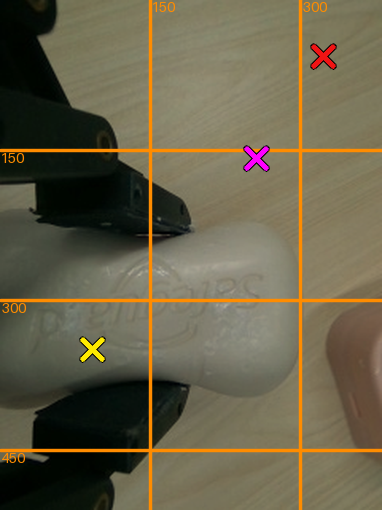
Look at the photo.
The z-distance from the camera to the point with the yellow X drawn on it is 7 centimetres.
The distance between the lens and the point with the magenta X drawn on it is 18 centimetres.
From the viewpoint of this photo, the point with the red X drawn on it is 19 centimetres away.
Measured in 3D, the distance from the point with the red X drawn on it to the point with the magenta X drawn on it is 7 centimetres.
